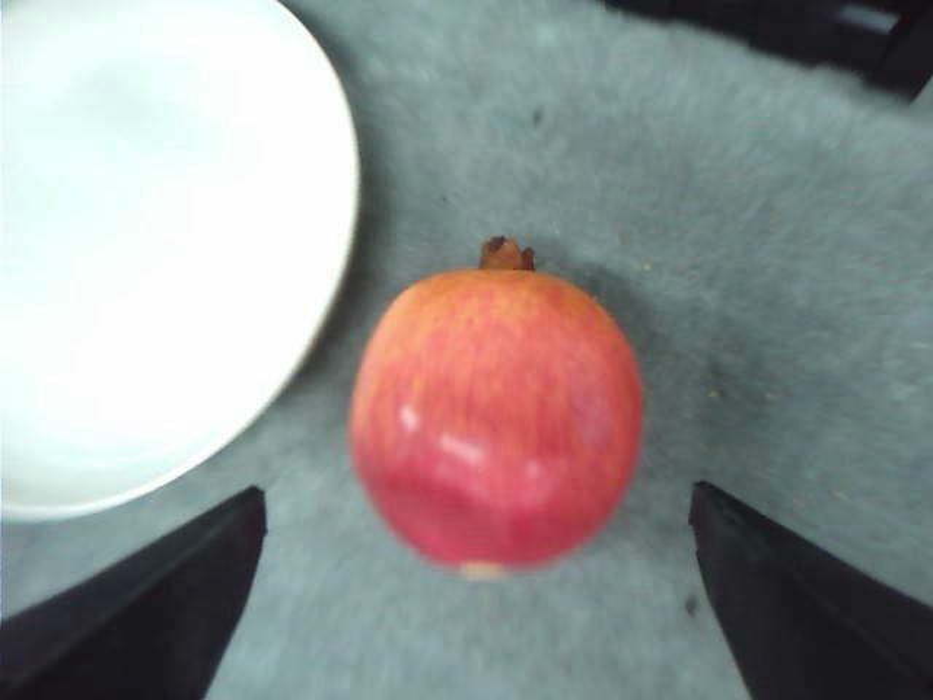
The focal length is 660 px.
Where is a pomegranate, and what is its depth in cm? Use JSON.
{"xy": [496, 417], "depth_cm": 14.3}
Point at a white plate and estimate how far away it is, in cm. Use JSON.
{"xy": [147, 248], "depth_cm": 24.8}
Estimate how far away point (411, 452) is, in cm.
14.8
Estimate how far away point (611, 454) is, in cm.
14.8
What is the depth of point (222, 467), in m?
0.228
